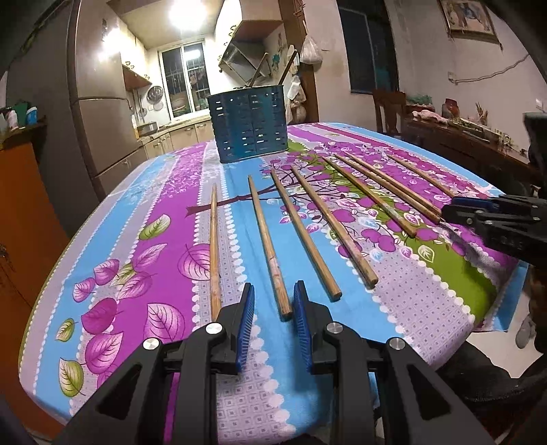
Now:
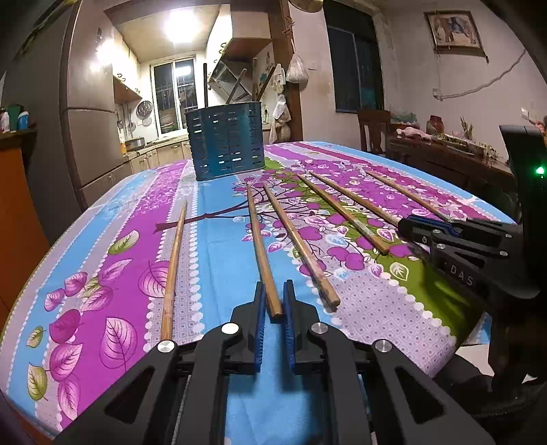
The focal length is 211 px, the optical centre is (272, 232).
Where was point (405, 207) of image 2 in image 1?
[427, 192]
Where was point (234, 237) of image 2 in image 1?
[271, 219]
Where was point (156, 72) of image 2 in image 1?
[164, 57]
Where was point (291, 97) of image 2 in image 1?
[306, 78]
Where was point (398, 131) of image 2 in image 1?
[414, 113]
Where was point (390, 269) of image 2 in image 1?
[418, 251]
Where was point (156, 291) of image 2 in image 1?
[199, 274]
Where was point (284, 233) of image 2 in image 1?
[320, 215]
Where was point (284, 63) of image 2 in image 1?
[297, 44]
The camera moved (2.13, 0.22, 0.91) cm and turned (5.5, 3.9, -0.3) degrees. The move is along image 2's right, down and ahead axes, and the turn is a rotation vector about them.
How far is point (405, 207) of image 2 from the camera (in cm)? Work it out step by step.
In image 1: (427, 192)
Lens distortion: too large to triangulate
Estimated depth ≈ 23.0 cm
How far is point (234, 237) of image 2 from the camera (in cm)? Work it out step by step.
In image 1: (271, 219)
Lens distortion: small
With the camera's turn undone = (271, 219) rotated by (-5.5, -3.9, 0.3) degrees = (257, 239)
Parallax in x = 257 − 234 = 23 px
Pixels from centre = 257 − 272 = -15 px
Depth = (focal length × move right − pixels from centre × move ahead) / parallax = (211 × 2.13 − (-15) × 0.91) / 23 = (449.43 − (-13.65)) / 23 = 463.08 / 23 = 20.1 cm
